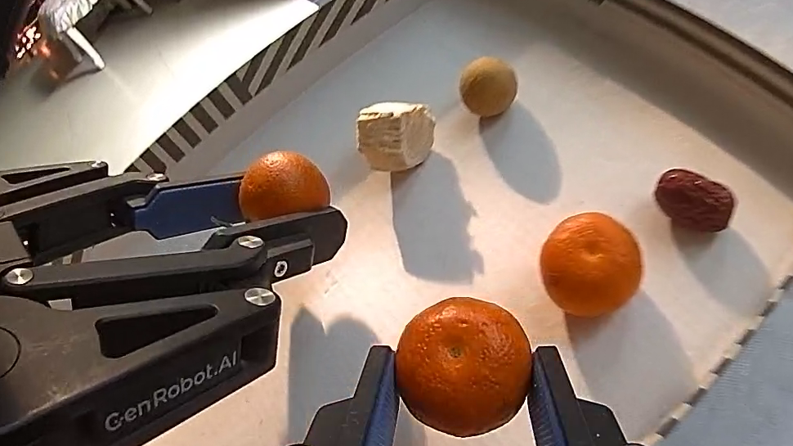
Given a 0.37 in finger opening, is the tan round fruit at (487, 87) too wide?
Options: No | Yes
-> Yes
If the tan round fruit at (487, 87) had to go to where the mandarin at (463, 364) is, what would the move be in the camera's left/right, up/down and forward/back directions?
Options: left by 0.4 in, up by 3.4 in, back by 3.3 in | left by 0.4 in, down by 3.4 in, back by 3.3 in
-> left by 0.4 in, down by 3.4 in, back by 3.3 in
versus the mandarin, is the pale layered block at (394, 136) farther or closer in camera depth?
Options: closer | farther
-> farther
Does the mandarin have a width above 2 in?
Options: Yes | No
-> No
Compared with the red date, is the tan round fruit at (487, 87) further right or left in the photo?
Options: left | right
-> left
